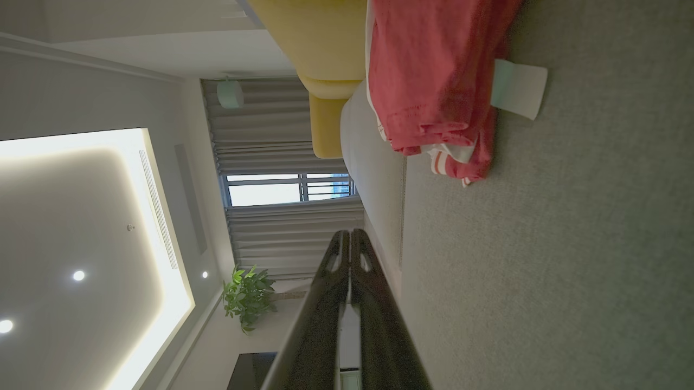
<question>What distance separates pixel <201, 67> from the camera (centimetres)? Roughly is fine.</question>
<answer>Roughly 258 cm from the viewpoint.</answer>
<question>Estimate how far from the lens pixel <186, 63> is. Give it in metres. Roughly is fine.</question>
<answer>I'd say 2.32 m.</answer>
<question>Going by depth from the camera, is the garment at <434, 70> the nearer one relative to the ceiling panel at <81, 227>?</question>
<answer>yes</answer>
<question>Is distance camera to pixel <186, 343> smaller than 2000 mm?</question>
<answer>no</answer>
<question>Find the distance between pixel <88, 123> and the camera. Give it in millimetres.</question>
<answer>Somewhere near 2011 mm.</answer>
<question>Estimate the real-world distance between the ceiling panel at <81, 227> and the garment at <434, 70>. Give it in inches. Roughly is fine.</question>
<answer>About 113 in.</answer>
